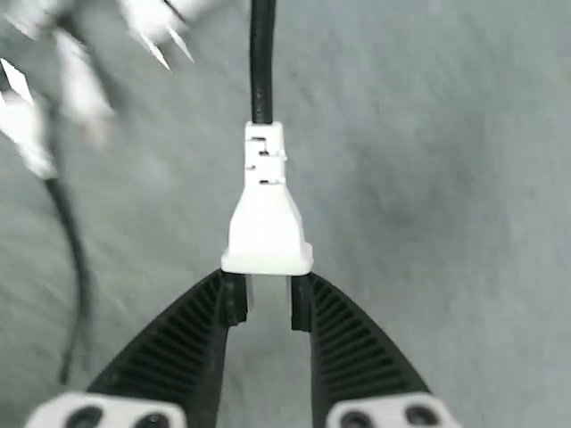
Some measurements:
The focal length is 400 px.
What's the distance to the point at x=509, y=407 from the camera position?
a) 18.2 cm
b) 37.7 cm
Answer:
b
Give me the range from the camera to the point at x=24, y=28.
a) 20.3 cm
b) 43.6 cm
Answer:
a
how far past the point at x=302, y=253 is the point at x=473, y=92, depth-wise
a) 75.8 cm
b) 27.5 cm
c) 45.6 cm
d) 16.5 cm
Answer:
d
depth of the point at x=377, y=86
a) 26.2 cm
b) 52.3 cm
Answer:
a
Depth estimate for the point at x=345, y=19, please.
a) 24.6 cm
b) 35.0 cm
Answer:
a
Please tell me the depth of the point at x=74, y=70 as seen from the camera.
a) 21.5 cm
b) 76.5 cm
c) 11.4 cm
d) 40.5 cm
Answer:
a
